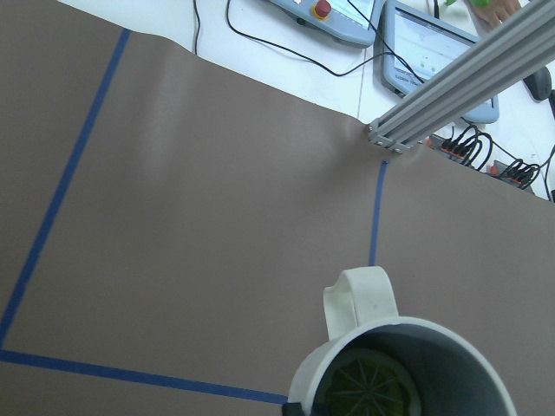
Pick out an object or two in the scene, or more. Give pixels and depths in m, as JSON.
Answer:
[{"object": "lemon", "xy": [368, 390], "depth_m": 0.226}]

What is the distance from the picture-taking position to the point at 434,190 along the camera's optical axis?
645mm

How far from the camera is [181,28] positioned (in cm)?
66.5

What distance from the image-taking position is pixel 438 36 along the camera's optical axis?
2.885 feet

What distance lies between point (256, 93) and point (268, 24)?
24.9cm

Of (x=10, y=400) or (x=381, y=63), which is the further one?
(x=381, y=63)

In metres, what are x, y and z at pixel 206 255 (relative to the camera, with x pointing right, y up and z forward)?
(-0.084, -0.053, 0.476)

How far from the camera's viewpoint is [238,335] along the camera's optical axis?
0.464 m

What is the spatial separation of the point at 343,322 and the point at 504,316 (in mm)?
541

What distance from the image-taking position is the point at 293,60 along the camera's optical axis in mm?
741

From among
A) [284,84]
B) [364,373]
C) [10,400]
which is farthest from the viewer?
[284,84]

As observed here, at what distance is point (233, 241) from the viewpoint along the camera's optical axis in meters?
0.493

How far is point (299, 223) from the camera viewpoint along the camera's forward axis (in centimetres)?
53.5

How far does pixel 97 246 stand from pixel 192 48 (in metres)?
0.384

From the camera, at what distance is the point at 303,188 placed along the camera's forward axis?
552 mm

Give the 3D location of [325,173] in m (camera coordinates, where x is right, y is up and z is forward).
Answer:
(0.067, 0.052, 0.571)

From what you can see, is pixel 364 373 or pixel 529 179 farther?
pixel 529 179

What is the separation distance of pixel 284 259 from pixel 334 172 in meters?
0.152
